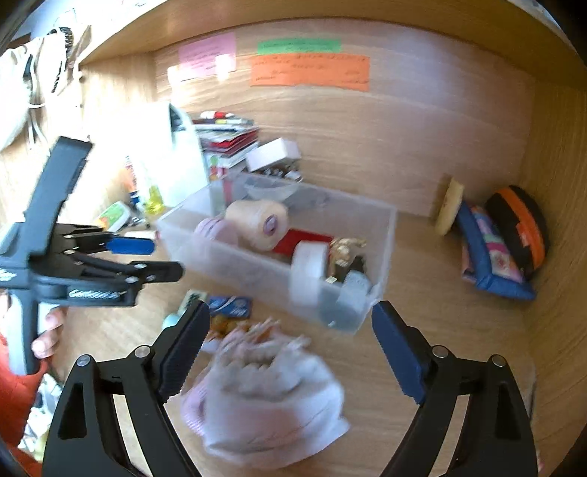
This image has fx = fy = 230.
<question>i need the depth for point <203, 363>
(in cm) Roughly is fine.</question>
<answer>Approximately 19 centimetres.</answer>
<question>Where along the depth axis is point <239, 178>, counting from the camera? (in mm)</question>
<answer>Approximately 358 millimetres.</answer>
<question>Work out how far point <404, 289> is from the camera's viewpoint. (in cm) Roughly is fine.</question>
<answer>Approximately 26 centimetres.</answer>
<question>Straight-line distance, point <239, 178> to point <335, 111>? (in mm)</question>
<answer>Approximately 197 millimetres.</answer>
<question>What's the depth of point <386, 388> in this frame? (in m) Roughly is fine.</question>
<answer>Approximately 0.17 metres.</answer>
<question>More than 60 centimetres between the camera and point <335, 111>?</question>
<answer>No.</answer>
